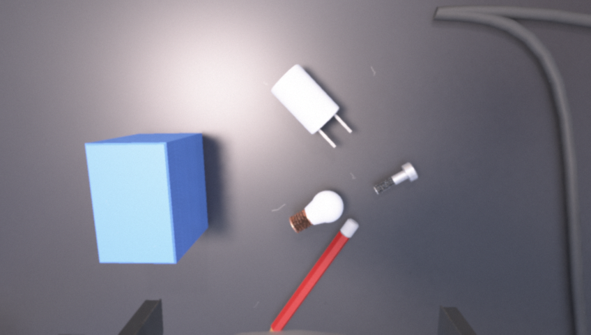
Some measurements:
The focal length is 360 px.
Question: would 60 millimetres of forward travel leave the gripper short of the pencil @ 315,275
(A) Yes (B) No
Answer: A

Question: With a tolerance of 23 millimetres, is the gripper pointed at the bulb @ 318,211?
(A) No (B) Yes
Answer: B

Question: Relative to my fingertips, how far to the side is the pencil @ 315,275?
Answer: 9 millimetres to the right

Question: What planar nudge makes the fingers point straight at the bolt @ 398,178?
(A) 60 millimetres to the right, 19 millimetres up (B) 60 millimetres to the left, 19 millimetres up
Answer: A

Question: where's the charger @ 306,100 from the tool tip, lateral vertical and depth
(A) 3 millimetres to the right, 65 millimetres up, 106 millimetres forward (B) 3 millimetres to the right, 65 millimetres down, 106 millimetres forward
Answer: A

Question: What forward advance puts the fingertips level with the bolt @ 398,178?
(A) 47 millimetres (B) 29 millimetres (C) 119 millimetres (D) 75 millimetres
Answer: C

